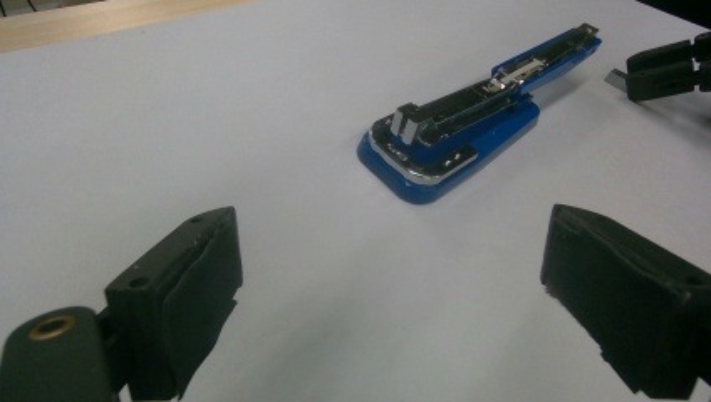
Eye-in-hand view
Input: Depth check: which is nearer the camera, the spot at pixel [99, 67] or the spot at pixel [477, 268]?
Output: spot at pixel [477, 268]
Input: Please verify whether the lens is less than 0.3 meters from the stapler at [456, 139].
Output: yes
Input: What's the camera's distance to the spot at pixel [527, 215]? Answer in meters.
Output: 0.206
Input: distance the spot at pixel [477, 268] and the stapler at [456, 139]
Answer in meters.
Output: 0.077
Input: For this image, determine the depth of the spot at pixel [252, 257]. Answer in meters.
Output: 0.169
